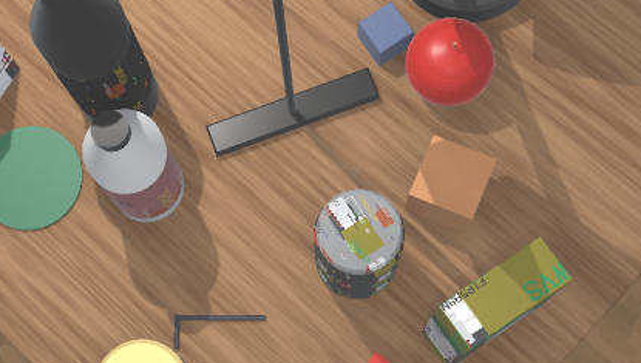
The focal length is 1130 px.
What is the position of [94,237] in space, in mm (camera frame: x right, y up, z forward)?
(-210, -52, 1038)

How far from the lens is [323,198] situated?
3.423 feet

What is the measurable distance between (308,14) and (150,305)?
0.314 m

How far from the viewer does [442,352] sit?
0.969 m

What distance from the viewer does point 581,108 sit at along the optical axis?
1.060 m

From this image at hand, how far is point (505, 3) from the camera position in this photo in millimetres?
1056

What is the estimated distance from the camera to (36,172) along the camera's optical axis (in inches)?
41.34

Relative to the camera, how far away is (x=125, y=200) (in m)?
0.955

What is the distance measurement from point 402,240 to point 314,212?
14.3 cm

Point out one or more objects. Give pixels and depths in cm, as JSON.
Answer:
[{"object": "coaster", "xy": [30, 178], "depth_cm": 104.9}, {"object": "cube", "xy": [450, 184], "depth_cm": 98.6}, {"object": "bottle", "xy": [133, 164], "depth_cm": 90.0}]

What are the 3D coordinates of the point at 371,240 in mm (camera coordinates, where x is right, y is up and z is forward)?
(40, -47, 900)

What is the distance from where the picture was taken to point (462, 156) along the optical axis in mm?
992

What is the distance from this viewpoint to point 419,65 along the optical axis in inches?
39.76
